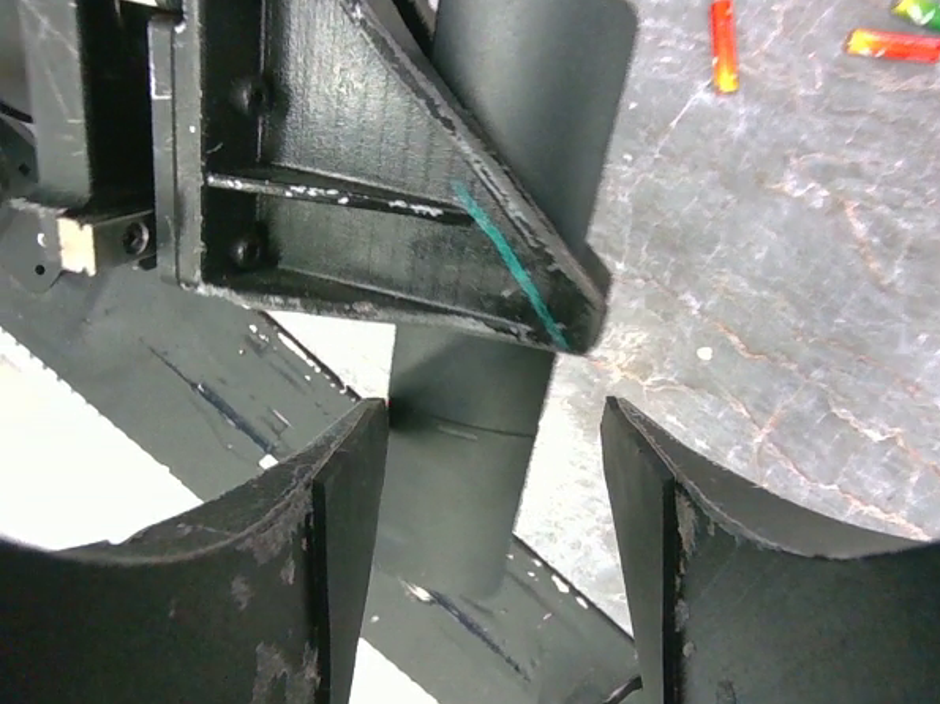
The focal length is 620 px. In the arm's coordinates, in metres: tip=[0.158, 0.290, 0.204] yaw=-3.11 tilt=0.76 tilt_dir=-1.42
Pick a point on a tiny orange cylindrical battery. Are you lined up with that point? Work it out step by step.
Tiny orange cylindrical battery: at (721, 11)
Spot straight below the gripper: (493, 411)
Error right in the image ≈ 0.093 m
Error up in the image ≈ 0.156 m
Image right, in the arm's axes = (cos(yaw), sin(yaw)) = (cos(-3.11), sin(-3.11)) = (-1.000, -0.032)
Image up, in the arm's axes = (-sin(yaw), cos(yaw)) = (0.032, -1.000)
Move = error right * image right + error up * image up = 0.093 * (-1.000, -0.032) + 0.156 * (0.032, -1.000) = (-0.088, -0.159) m
Target = tip + move = (0.158, 0.290) + (-0.088, -0.159) = (0.070, 0.131) m
Length of the move = sqrt((-0.088)^2 + (-0.159)^2) = 0.182 m
Lined up (within 0.02 m)? 0.182 >= 0.02, so no
